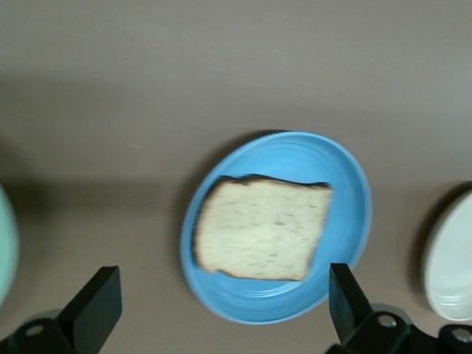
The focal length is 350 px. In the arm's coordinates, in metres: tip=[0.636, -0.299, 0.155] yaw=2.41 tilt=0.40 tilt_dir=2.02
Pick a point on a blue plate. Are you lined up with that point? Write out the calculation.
Blue plate: at (299, 157)
Where the gripper would land: (170, 171)
Offset right in the image: about 0.127 m
Offset up in the image: about -0.002 m
Image right, in the arm's axes = (cos(yaw), sin(yaw)) = (cos(2.41), sin(2.41)) = (-0.744, 0.668)
Image up, in the arm's axes = (-sin(yaw), cos(yaw)) = (-0.668, -0.744)
Move = offset right * image right + offset up * image up = 0.127 * (-0.744, 0.668) + (-0.002) * (-0.668, -0.744) = (-0.093, 0.086) m
Goal = tip + move = (0.636, -0.299) + (-0.093, 0.086) = (0.543, -0.213) m
Distance to move = sqrt((-0.093)^2 + 0.086^2) = 0.127 m
Lined up (within 0.02 m)? 0.127 >= 0.02, so no
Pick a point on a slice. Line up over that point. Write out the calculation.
Slice: at (259, 224)
Where the gripper would land: (170, 171)
Offset right in the image: about 0.077 m
Offset up in the image: about -0.057 m
Image right, in the arm's axes = (cos(yaw), sin(yaw)) = (cos(2.41), sin(2.41)) = (-0.744, 0.668)
Image up, in the arm's axes = (-sin(yaw), cos(yaw)) = (-0.668, -0.744)
Move = offset right * image right + offset up * image up = 0.077 * (-0.744, 0.668) + (-0.057) * (-0.668, -0.744) = (-0.019, 0.094) m
Goal = tip + move = (0.636, -0.299) + (-0.019, 0.094) = (0.617, -0.205) m
Distance to move = sqrt((-0.019)^2 + 0.094^2) = 0.096 m
Lined up before the move (within 0.02 m)? 0.096 >= 0.02, so no
